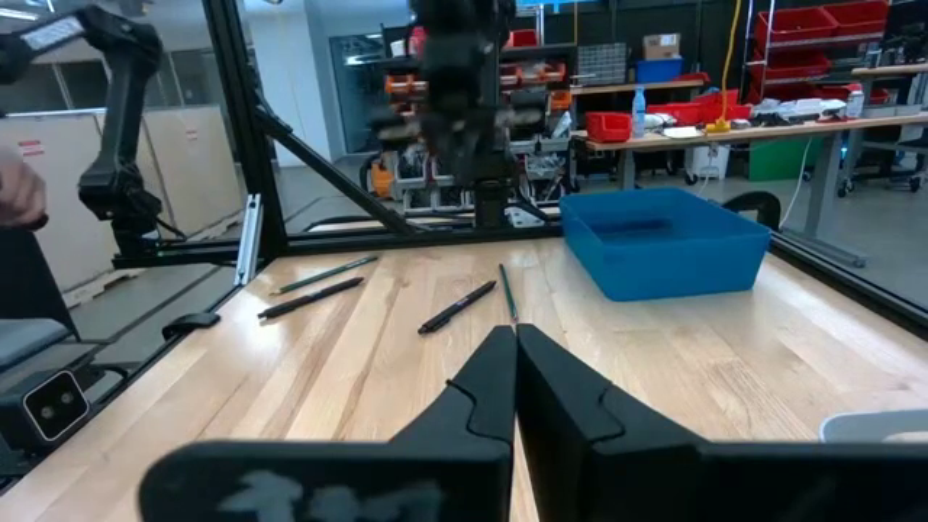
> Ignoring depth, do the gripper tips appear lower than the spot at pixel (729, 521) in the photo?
no
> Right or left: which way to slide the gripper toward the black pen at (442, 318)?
left
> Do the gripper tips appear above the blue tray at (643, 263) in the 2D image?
no
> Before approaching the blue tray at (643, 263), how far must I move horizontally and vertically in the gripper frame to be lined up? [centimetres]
right: 17.6 centimetres, then down: 11.9 centimetres
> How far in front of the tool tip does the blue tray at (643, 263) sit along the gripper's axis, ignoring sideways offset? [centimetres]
37.1 centimetres
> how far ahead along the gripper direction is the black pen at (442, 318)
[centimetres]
35.8 centimetres
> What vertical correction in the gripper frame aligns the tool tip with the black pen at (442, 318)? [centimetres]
down: 17.8 centimetres
